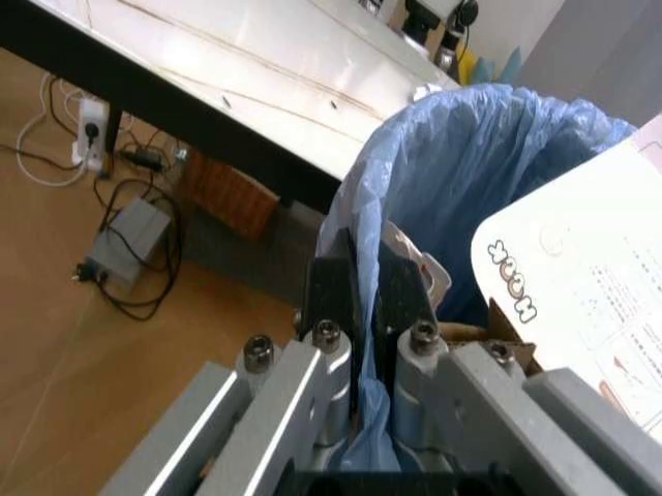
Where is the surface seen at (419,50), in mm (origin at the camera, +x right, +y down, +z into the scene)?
(306, -505, 1111)

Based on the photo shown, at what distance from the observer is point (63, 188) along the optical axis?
1.06m

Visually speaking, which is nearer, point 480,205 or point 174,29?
point 480,205

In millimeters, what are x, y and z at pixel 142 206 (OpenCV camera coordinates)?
(-618, -116, 1116)

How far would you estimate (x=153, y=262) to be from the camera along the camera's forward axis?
3.537 ft

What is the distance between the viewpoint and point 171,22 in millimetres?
339

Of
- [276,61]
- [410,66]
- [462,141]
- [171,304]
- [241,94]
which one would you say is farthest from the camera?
[171,304]

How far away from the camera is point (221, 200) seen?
1121mm

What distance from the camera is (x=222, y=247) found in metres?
1.18

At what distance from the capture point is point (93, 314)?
0.91 metres

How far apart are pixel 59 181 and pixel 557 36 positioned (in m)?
2.19

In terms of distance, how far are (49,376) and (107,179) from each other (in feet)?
1.85

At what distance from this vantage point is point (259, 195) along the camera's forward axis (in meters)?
1.11

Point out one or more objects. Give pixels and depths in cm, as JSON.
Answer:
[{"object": "power brick", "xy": [120, 246], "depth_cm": 99.4}, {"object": "crinkled light-blue bag", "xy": [467, 175], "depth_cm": 18.0}]

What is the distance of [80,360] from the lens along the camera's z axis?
0.83 meters

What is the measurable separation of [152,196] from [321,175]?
1083 millimetres

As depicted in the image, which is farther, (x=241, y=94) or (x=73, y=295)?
(x=73, y=295)

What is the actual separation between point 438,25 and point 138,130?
1.16m
